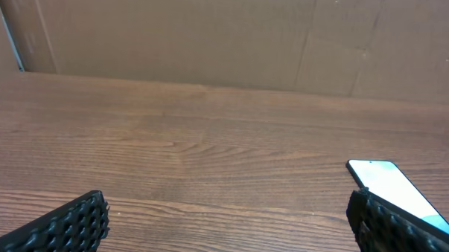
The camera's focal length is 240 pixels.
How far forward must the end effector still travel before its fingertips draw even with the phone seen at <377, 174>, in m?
0.21
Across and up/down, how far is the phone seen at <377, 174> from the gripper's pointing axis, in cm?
23 right, 16 down
